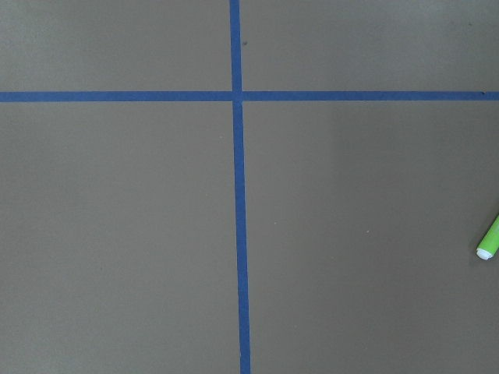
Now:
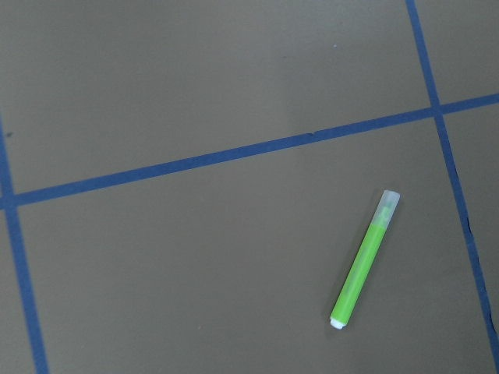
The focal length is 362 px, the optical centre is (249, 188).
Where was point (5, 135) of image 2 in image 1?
[242, 44]
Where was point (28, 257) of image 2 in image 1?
[243, 143]
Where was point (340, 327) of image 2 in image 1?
[486, 258]
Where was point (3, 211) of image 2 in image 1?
[231, 102]
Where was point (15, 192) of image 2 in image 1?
[242, 89]
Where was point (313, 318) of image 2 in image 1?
[460, 247]
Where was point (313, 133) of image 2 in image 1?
[485, 92]
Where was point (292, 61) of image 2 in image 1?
[477, 28]
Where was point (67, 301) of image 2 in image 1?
[267, 185]
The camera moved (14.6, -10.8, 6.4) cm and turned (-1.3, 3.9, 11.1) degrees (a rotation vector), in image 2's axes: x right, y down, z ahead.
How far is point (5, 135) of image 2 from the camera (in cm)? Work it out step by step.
Match in image 1: (242, 44)
Lens distortion: small
With the camera's turn undone = (242, 44) rotated by (1.3, -3.9, -11.1) degrees = (188, 40)
Parallax in x = 188 - 5 = 183 px
Pixels from centre = 188 - 249 = -61 px
Depth = (focal length * move right - pixels from centre * move ahead) / parallax = (362 * 14.6 - (-61) * 6.4) / 183 = (5285.2 - (-390.4)) / 183 = 5675.6 / 183 = 31.0 cm
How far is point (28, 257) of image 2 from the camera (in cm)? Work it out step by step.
Match in image 1: (243, 143)
Lens distortion: small
With the camera's turn undone = (243, 143) rotated by (1.3, -3.9, -11.1) degrees = (209, 139)
Parallax in x = 209 - 28 = 181 px
Pixels from centre = 209 - 249 = -40 px
Depth = (focal length * move right - pixels from centre * move ahead) / parallax = (362 * 14.6 - (-40) * 6.4) / 181 = (5285.2 - (-256)) / 181 = 5541.2 / 181 = 30.6 cm
